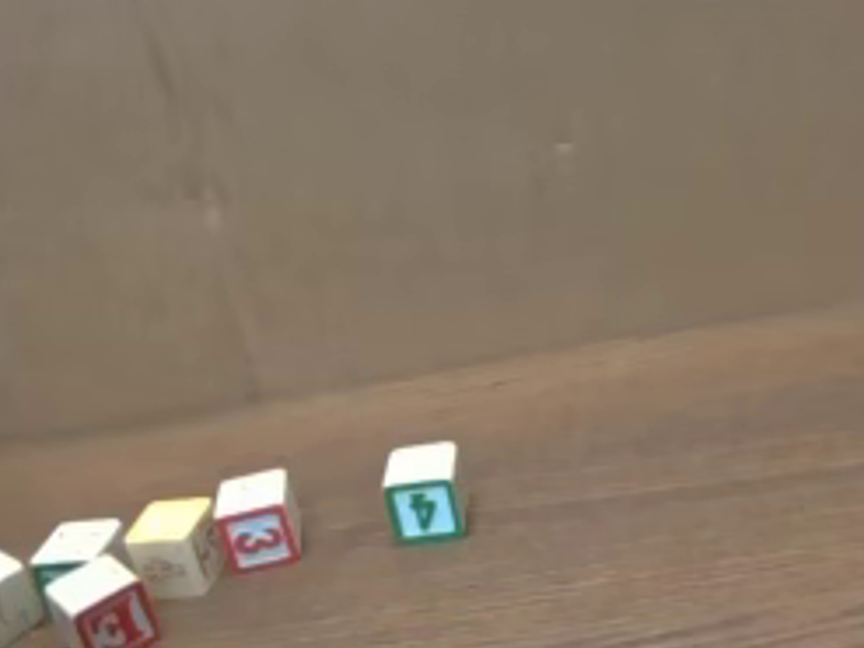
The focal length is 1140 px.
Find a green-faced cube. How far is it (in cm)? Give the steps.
Pixel: (425, 506)
Edge pixels: (417, 445), (429, 542)
Apparent size = √((429 − 417)² + (542 − 445)²) = 98 px
True size ≈ 4.1 cm
Distance = focal length × true size / apparent size = 1140 × 4.1 / 98 = 47.7 cm
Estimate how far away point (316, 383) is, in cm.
64.9
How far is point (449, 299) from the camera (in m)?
0.62
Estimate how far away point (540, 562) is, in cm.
45.4
